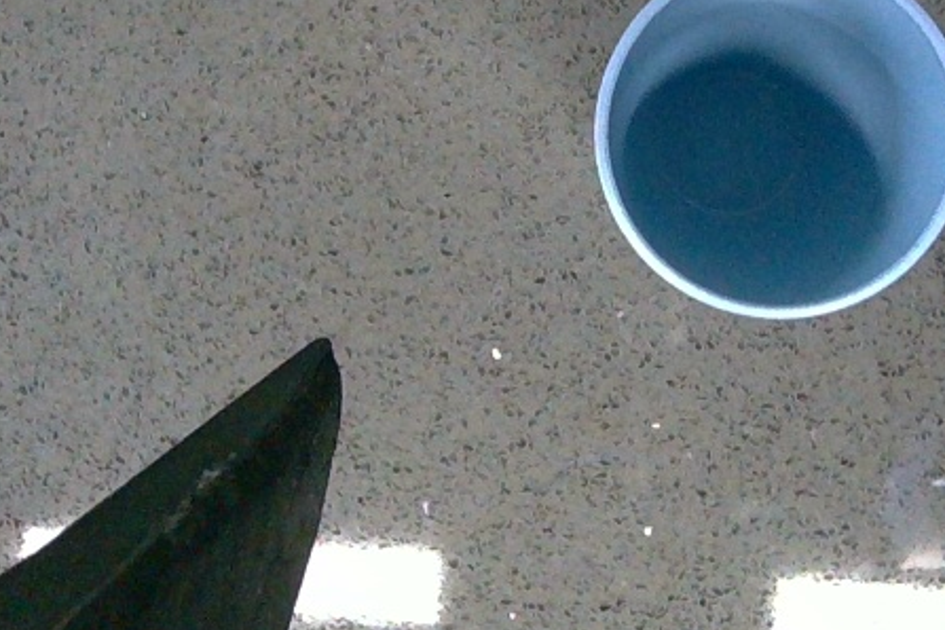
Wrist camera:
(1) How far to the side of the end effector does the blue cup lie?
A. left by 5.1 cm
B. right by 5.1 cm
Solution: B.
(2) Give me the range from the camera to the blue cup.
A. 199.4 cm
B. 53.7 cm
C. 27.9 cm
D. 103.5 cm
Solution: C.
